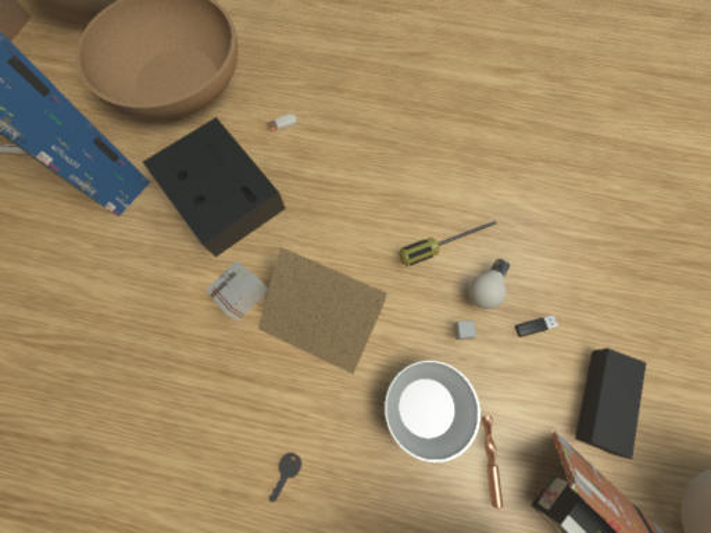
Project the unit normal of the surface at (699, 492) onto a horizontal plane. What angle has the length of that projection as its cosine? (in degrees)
7°
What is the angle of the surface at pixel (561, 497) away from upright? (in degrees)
0°
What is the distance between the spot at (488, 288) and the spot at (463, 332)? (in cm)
5.2 centimetres
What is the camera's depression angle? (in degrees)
72°
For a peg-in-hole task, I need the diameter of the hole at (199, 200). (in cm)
1.3 centimetres
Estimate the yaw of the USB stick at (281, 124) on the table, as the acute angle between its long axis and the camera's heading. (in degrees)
70°
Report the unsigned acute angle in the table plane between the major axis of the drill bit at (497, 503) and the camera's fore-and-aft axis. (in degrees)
0°
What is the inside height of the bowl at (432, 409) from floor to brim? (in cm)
2.9 centimetres
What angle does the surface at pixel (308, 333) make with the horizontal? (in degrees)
39°
